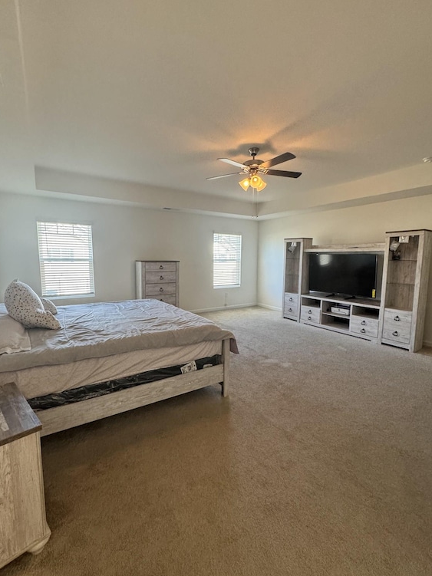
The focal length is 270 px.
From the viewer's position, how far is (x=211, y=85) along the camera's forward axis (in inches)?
79.5

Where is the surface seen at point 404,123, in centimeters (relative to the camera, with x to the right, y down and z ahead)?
(175, -153, 252)

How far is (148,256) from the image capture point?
557 centimetres

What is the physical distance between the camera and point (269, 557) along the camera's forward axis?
1251 millimetres

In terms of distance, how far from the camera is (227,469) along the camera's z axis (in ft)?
5.78

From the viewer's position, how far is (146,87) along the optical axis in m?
2.04

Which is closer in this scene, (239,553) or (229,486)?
(239,553)

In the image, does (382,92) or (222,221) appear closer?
(382,92)

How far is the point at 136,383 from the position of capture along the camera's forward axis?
2.22 metres

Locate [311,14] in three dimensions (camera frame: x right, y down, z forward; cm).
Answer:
(50, -144, 144)

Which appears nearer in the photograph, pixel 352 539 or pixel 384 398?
pixel 352 539

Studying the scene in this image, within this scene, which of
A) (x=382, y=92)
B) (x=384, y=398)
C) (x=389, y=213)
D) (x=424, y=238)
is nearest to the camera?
(x=382, y=92)

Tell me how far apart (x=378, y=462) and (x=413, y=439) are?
0.46 m

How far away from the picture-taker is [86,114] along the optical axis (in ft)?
7.97

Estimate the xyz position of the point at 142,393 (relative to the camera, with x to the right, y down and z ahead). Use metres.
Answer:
(-0.61, 0.87, 2.23)

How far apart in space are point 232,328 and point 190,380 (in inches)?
104

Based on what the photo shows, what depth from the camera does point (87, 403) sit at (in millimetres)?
2008

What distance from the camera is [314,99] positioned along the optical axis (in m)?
2.17

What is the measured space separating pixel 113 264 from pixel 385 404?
4.72 m

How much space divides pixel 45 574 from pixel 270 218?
6.49m

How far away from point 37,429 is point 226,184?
4.29 metres

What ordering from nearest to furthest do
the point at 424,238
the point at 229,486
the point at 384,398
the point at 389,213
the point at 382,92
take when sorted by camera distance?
the point at 229,486 → the point at 382,92 → the point at 384,398 → the point at 424,238 → the point at 389,213

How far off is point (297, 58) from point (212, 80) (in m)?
0.59
